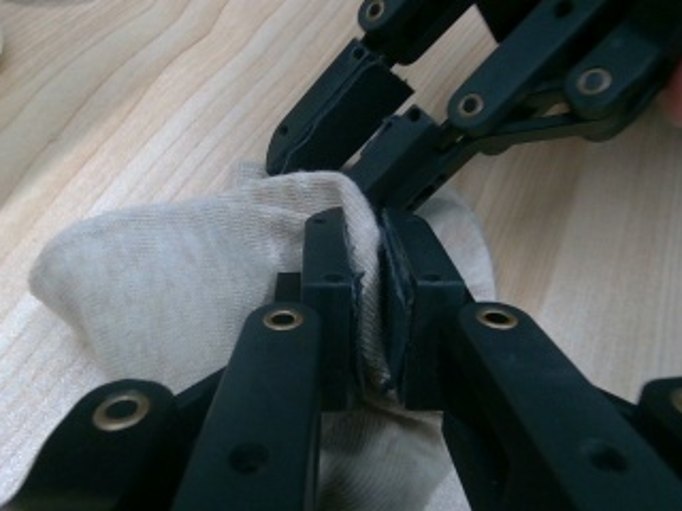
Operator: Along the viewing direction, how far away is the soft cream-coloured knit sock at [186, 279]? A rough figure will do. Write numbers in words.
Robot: Eighty-three millimetres
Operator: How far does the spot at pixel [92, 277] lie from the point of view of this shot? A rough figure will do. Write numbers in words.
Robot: Seventy-nine millimetres
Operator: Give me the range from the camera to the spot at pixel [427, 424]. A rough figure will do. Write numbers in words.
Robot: Ninety-four millimetres
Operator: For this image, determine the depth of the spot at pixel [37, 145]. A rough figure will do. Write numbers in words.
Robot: One hundred thirty-eight millimetres
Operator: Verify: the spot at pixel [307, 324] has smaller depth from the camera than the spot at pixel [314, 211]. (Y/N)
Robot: Y
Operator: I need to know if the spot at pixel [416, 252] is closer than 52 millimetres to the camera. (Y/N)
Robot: N
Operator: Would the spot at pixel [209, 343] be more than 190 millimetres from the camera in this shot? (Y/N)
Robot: N
